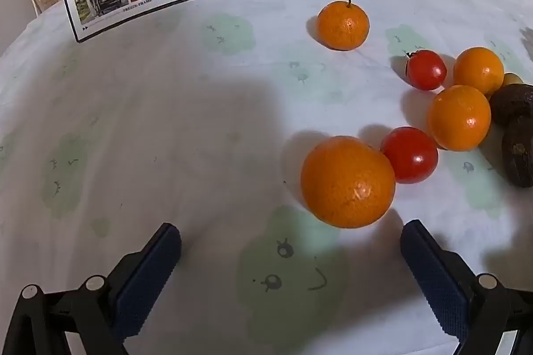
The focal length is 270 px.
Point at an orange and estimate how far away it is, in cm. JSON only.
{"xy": [348, 180], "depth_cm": 9.2}
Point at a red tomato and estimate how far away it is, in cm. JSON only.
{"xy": [409, 148], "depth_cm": 11.2}
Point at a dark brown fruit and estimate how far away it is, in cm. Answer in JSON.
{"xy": [519, 140], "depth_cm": 11.1}
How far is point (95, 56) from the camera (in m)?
0.211
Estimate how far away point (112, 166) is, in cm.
13.5
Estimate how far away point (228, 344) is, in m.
0.085
